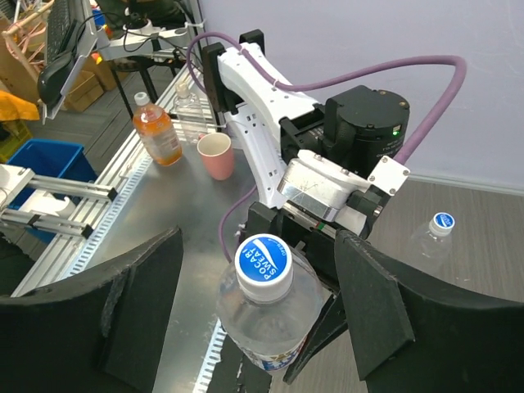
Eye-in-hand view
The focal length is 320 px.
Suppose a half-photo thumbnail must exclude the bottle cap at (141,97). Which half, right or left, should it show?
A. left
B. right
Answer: B
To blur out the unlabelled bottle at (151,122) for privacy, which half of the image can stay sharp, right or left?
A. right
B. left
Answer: A
